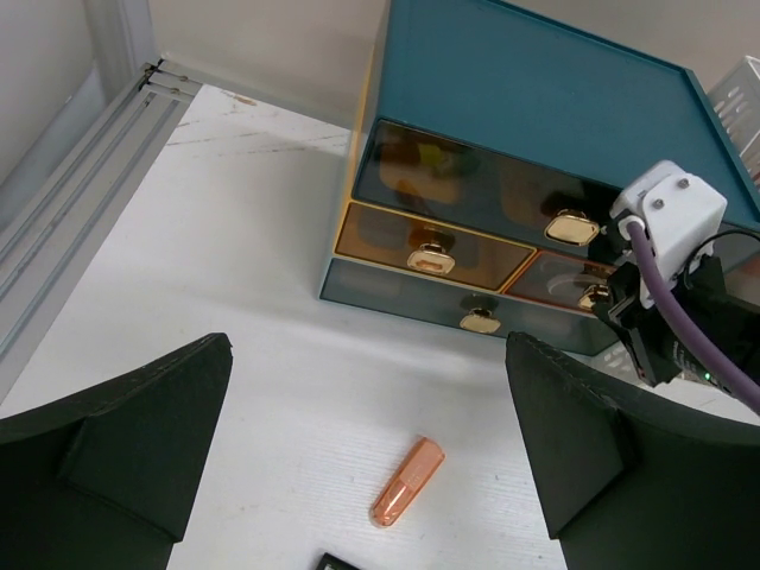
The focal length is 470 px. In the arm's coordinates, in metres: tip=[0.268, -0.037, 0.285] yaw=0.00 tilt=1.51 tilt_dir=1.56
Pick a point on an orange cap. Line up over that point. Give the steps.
Orange cap: at (425, 456)
Going straight down, the gripper lands at: (280, 506)
Offset right in the image: about 0.121 m
Offset up in the image: about 0.045 m
Image right, in the arm's axes = (cos(yaw), sin(yaw)) = (cos(0.00), sin(0.00)) = (1.000, 0.000)
Image up, in the arm's axes = (-sin(yaw), cos(yaw)) = (0.000, 1.000)
Move = offset right * image right + offset up * image up = 0.121 * (1.000, 0.000) + 0.045 * (0.000, 1.000) = (0.121, 0.045) m
Goal = tip + move = (0.268, -0.037) + (0.121, 0.045) = (0.389, 0.008) m
Length of the move = sqrt(0.121^2 + 0.045^2) = 0.129 m
Lined up already (within 0.02 m)? 0.129 >= 0.02, so no
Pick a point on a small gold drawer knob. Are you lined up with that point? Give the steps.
Small gold drawer knob: at (481, 321)
Going straight down, the gripper lands at: (280, 506)
Offset right in the image: about 0.171 m
Offset up in the image: about 0.169 m
Image right, in the arm's axes = (cos(yaw), sin(yaw)) = (cos(0.00), sin(0.00)) = (1.000, 0.000)
Image up, in the arm's axes = (-sin(yaw), cos(yaw)) = (0.000, 1.000)
Move = offset right * image right + offset up * image up = 0.171 * (1.000, 0.000) + 0.169 * (0.000, 1.000) = (0.171, 0.169) m
Goal = tip + move = (0.268, -0.037) + (0.171, 0.169) = (0.439, 0.132) m
Length of the move = sqrt(0.171^2 + 0.169^2) = 0.240 m
Lined up (within 0.02 m)? 0.240 >= 0.02, so no
